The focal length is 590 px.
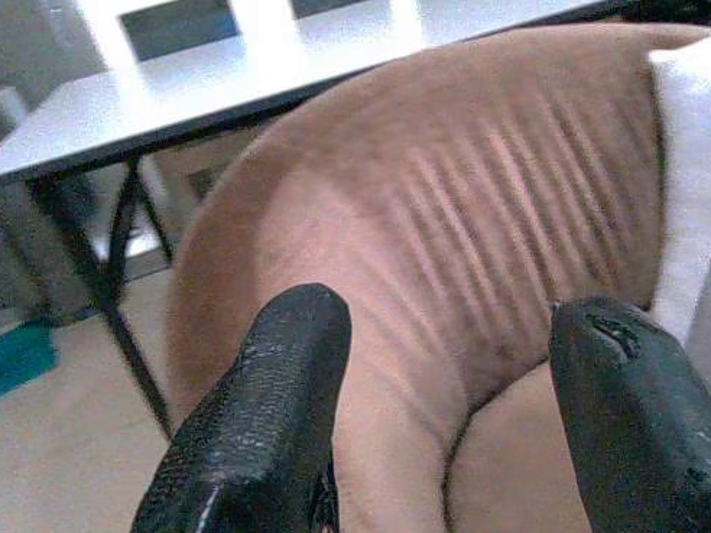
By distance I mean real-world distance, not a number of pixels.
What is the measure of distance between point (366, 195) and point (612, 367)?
50.8 cm

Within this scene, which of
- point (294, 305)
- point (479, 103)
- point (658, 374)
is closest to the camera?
point (658, 374)

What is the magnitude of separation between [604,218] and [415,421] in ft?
1.12

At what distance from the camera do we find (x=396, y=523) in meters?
0.41

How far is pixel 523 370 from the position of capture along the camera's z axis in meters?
0.67

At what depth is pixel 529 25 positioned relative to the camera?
2.506 ft

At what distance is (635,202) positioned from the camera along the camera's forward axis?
666mm

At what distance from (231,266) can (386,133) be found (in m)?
0.23

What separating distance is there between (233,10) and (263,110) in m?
0.59

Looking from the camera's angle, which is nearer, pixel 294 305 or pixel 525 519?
pixel 294 305

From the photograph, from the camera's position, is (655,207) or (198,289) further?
(655,207)

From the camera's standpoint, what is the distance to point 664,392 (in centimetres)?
6.5

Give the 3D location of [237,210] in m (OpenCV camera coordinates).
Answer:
(-0.102, -0.049, 0.526)

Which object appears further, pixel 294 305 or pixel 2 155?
pixel 2 155

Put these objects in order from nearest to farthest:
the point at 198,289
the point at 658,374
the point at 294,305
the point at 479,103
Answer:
the point at 658,374 → the point at 294,305 → the point at 198,289 → the point at 479,103

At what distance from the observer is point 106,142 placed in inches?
28.53

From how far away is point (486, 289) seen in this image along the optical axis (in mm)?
622

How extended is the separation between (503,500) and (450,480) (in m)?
0.06

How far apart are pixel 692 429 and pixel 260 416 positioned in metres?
0.05

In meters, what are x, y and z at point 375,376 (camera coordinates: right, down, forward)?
(0.016, 0.089, 0.479)

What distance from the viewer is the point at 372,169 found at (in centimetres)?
58.6

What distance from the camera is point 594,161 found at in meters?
0.66

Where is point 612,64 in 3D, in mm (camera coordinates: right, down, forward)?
(298, -235, 666)
